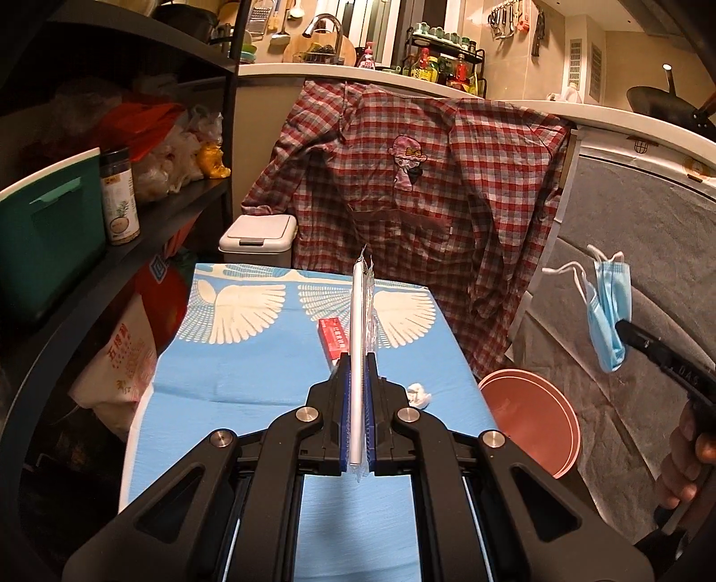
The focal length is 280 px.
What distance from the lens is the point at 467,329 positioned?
797 millimetres

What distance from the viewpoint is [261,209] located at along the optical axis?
2.583ft

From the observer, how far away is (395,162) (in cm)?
69.7

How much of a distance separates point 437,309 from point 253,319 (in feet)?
1.16

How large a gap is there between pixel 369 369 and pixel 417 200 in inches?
26.99

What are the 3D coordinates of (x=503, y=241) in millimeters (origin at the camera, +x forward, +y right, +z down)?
(561, 330, -114)

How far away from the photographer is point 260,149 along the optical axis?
0.71m

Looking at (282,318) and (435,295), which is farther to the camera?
(435,295)

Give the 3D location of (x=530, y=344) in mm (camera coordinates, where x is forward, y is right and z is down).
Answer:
(544, 399, 123)

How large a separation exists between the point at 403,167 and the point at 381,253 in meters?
0.27

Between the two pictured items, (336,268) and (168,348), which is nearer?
(168,348)

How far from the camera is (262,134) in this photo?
2.264 feet

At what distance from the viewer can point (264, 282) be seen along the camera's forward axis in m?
0.50

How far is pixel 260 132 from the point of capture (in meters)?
0.69

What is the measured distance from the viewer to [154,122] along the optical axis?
1.116 feet

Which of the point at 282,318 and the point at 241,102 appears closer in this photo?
the point at 282,318

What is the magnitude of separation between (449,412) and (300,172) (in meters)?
0.72

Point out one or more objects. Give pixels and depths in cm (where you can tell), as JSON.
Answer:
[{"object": "red box", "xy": [332, 336], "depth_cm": 41.6}, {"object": "white wad", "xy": [419, 394], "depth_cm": 32.7}, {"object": "straw pack", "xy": [361, 358], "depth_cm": 11.4}, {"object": "wrapped straw", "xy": [358, 323]}, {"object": "blue counter", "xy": [251, 358], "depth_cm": 37.2}]
